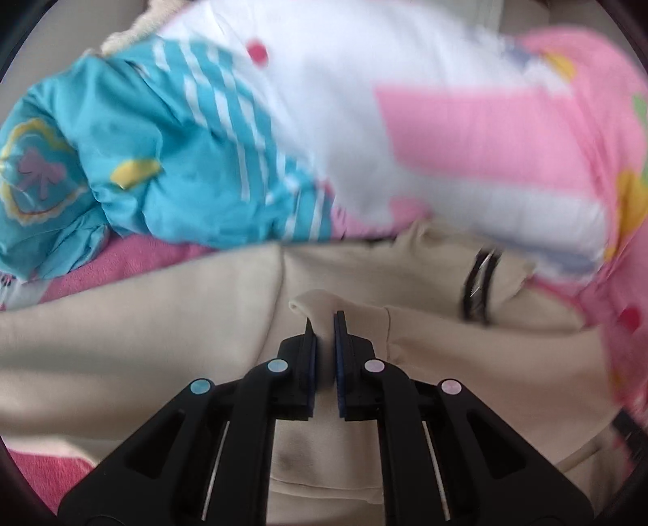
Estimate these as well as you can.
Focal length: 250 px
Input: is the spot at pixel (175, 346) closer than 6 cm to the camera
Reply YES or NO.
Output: NO.
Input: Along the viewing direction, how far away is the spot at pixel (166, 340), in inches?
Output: Roughly 6.0 in.
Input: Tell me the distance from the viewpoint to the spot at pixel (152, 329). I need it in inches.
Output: Roughly 6.1 in.
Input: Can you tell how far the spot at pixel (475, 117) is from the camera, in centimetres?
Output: Roughly 11.6 cm.
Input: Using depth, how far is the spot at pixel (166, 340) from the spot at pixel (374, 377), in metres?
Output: Roughly 0.156 m.
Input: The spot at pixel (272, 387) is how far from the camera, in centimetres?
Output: Roughly 6.3 cm.
